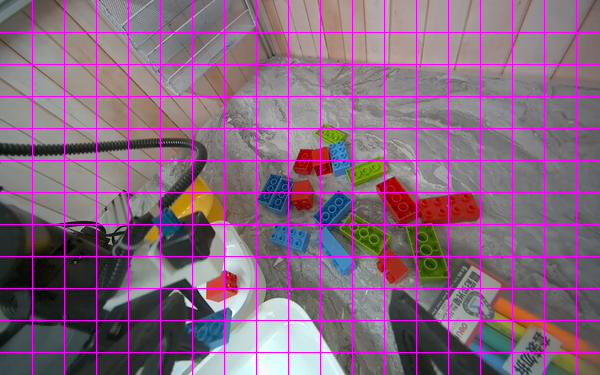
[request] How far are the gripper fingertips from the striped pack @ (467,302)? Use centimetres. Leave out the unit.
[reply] 25.2
